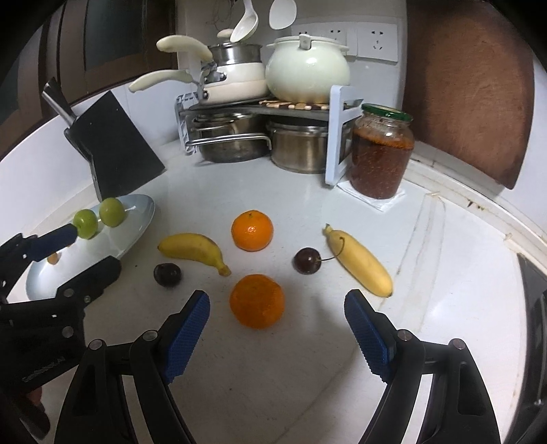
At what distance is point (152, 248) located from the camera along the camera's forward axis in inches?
9.79

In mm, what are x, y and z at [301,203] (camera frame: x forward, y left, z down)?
(313, -38, -48)

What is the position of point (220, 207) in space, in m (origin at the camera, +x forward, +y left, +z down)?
(0.312, 0.086, -0.042)

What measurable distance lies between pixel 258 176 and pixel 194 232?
0.575 ft

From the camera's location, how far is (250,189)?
34.9 cm

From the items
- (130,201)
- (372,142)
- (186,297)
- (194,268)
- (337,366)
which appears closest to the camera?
(337,366)

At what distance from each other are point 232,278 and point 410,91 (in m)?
0.422

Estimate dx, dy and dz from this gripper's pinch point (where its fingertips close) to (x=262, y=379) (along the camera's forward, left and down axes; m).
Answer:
(0.008, 0.013, 0.077)

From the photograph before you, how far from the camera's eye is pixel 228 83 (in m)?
0.332

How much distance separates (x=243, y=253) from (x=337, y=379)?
0.542 feet

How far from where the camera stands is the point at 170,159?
0.499 metres

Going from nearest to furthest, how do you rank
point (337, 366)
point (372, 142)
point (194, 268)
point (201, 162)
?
point (337, 366) → point (194, 268) → point (372, 142) → point (201, 162)

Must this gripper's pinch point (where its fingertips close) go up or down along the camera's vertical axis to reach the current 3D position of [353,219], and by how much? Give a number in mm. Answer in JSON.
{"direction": "up", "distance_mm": 57}

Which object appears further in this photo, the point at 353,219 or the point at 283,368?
the point at 353,219

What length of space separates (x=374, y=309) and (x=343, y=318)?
3.4 centimetres

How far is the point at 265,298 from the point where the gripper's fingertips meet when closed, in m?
0.033

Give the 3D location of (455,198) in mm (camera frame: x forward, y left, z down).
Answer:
(310, -367, -75)

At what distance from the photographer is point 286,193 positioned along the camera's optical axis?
1.100 feet

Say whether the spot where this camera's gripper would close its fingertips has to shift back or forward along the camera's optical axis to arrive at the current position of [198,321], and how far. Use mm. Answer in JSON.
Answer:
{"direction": "back", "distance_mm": 33}

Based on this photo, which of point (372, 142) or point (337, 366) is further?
point (372, 142)

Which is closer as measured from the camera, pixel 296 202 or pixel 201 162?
pixel 296 202

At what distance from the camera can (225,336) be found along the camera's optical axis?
165 mm

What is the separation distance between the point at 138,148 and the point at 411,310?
53.0 cm

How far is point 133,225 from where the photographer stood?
10.98 inches

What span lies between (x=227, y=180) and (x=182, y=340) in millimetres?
338

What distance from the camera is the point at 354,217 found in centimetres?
28.5

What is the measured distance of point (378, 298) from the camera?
0.613 ft
